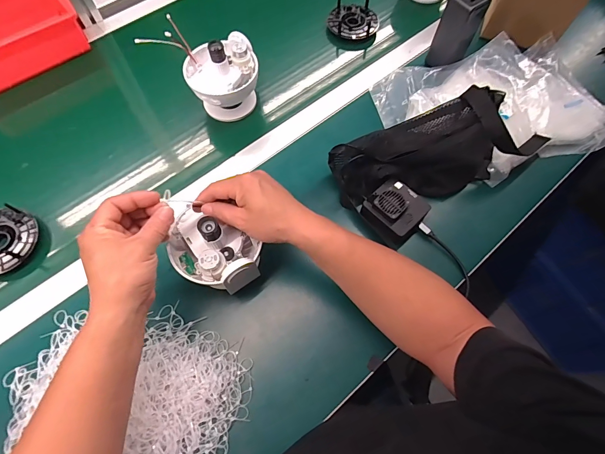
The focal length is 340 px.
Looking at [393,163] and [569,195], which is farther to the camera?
[569,195]

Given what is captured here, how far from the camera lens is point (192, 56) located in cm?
55.8

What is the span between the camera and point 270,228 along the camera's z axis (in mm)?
374

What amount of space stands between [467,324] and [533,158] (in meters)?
0.337

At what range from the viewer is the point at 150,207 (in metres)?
0.379

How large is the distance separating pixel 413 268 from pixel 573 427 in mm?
189

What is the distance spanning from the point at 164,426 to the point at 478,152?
0.553 m

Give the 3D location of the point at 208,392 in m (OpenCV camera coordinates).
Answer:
(-0.113, 0.199, 0.405)

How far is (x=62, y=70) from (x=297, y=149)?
20.26 inches

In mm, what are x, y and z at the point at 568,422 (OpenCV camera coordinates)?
(181, 133, 224)

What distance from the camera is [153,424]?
0.383 metres

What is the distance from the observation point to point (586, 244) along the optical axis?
0.758 metres

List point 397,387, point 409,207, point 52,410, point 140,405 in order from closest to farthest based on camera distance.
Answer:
point 52,410, point 140,405, point 409,207, point 397,387

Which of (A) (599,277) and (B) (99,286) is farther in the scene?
(A) (599,277)

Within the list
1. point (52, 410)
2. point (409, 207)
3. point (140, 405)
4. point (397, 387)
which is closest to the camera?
point (52, 410)

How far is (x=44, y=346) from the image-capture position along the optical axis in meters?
0.436

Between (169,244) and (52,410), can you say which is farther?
(169,244)

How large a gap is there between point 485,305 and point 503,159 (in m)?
0.748

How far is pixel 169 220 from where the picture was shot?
1.226 ft

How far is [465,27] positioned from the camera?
536mm

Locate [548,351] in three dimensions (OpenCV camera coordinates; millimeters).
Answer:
(798, 405, 1076)

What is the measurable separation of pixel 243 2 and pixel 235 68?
367 millimetres

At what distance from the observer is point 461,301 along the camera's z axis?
0.370 m
